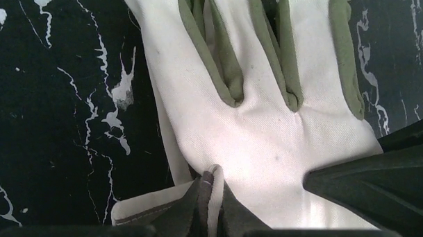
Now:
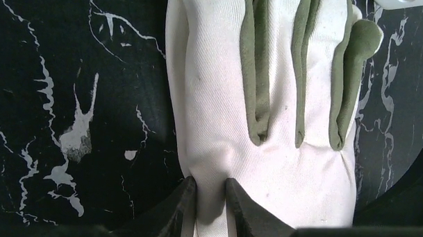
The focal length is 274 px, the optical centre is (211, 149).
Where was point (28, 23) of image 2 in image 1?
[91, 13]
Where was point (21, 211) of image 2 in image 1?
[86, 145]
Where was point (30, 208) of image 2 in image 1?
[92, 144]
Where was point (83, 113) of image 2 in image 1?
[127, 74]
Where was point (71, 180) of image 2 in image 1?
[120, 124]
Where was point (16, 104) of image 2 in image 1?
[83, 66]
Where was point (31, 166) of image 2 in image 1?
[93, 111]
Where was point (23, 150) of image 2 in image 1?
[88, 98]
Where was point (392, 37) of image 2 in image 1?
[358, 24]
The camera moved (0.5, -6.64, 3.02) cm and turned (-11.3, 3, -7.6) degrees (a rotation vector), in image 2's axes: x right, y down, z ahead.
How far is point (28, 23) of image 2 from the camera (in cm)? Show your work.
Same point in image 1: (91, 13)
Lens distortion: small
Corrected for the turn = (91, 13) rotated by (11.3, -3, 7.6) degrees = (81, -87)
Parallax in y = -87 - 23 = -110 px
Pixels from centre = -87 - 149 = -236 px
Depth = (focal length * move down - pixels from centre * move ahead) / parallax = (274 * (-6.64) - (-236) * 3.02) / (-110) = (-1819.36 - (-712.72)) / (-110) = -1106.64 / (-110) = 10.1 cm
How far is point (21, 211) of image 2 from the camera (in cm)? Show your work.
Same point in image 1: (86, 145)
Lens distortion: small
Corrected for the turn = (86, 145) rotated by (11.3, -3, 7.6) degrees = (70, 71)
Parallax in y = 71 - 211 = -140 px
Pixels from centre = 71 - 149 = -78 px
Depth = (focal length * move down - pixels from centre * move ahead) / parallax = (274 * (-6.64) - (-78) * 3.02) / (-140) = (-1819.36 - (-235.56)) / (-140) = -1583.8 / (-140) = 11.3 cm
